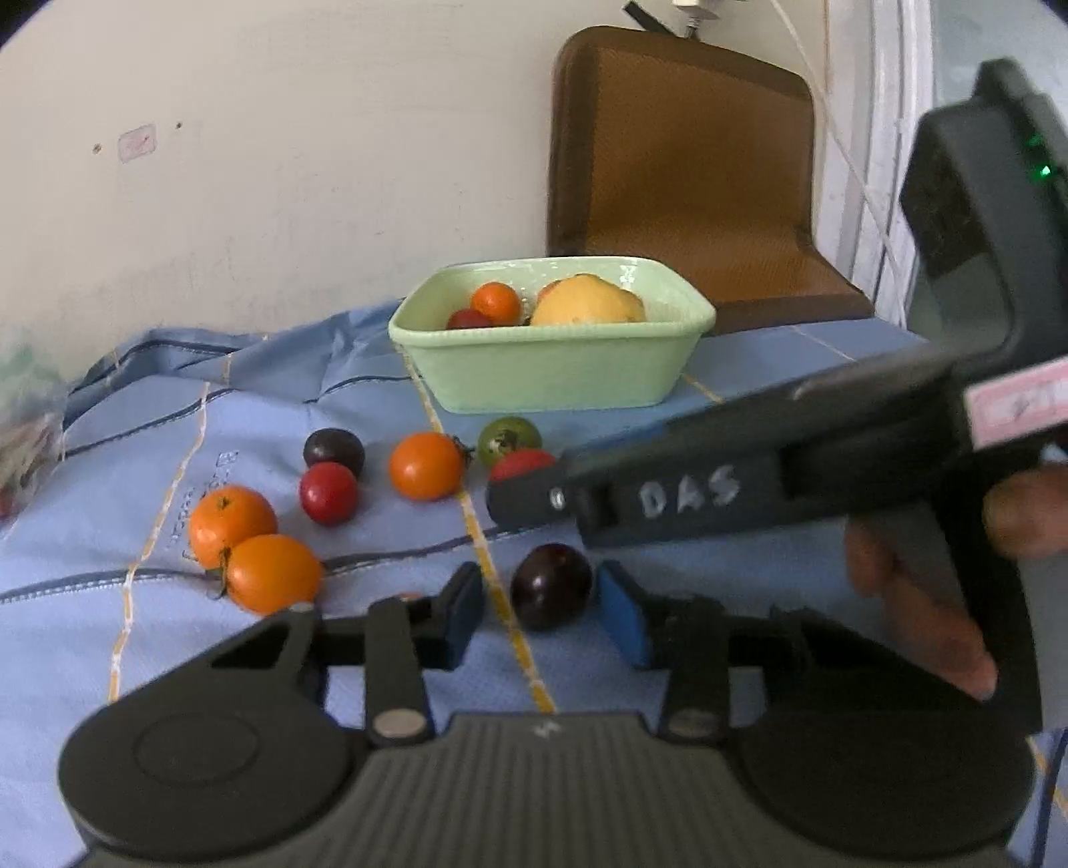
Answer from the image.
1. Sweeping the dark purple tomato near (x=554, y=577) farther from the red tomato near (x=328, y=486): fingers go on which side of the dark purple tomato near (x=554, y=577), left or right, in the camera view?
left
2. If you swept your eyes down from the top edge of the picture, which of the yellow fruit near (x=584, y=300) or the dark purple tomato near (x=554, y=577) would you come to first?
the yellow fruit
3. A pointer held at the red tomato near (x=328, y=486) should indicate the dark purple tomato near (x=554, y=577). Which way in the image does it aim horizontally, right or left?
right
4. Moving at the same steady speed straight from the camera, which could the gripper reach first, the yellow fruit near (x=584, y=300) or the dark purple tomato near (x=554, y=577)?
the dark purple tomato
